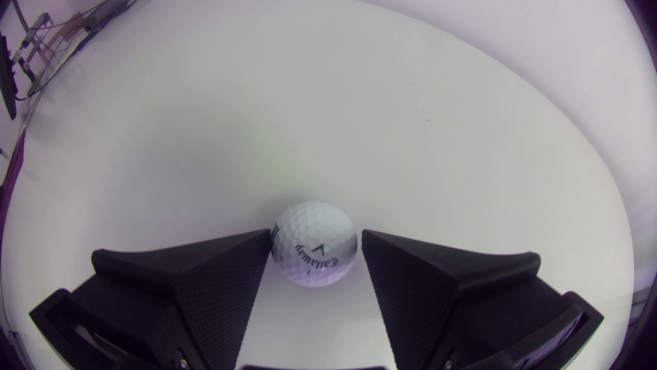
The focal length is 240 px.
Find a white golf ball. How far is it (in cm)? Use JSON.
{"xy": [313, 235], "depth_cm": 11.5}
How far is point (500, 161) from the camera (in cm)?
15.7
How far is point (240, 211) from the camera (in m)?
0.143
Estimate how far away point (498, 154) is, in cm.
16.0
